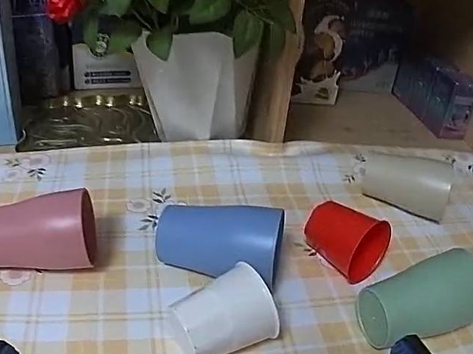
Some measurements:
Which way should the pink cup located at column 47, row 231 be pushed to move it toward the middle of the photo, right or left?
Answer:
right
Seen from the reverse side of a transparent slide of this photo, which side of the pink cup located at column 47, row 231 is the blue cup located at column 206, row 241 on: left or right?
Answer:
left
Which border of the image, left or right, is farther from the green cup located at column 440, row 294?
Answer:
left
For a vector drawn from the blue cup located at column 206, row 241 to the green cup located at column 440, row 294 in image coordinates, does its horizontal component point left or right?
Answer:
right
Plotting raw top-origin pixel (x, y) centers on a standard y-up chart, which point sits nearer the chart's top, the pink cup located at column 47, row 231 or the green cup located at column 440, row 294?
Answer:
the green cup
